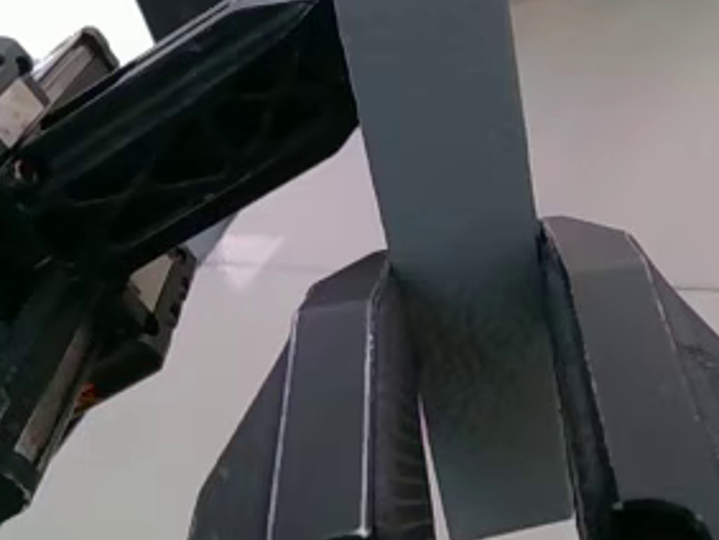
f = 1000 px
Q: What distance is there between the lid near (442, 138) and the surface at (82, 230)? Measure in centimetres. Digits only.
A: 8.9
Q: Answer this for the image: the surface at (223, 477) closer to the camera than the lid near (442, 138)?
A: Yep.
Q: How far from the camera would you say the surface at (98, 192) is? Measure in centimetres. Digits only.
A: 16.1
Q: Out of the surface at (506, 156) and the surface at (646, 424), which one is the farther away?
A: surface at (506, 156)
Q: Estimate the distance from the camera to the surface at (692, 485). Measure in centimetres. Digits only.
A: 6.3
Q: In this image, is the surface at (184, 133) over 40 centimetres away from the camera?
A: Nope.
